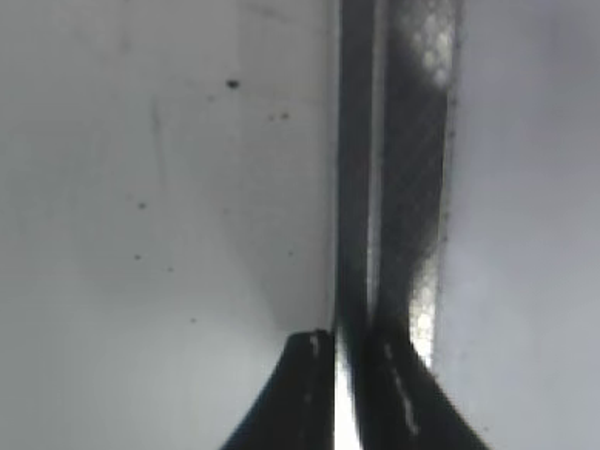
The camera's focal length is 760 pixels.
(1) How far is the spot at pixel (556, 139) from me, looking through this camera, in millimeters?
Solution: The spot at pixel (556, 139) sits 109 millimeters from the camera.
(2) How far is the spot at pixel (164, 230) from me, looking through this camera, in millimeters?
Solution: The spot at pixel (164, 230) sits 120 millimeters from the camera.
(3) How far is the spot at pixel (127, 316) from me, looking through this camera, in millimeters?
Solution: The spot at pixel (127, 316) sits 127 millimeters from the camera.
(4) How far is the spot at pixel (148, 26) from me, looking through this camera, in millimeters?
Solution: The spot at pixel (148, 26) sits 106 millimeters from the camera.
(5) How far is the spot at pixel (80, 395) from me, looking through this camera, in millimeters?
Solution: The spot at pixel (80, 395) sits 134 millimeters from the camera.
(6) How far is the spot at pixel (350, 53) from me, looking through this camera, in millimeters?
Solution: The spot at pixel (350, 53) sits 105 millimeters from the camera.
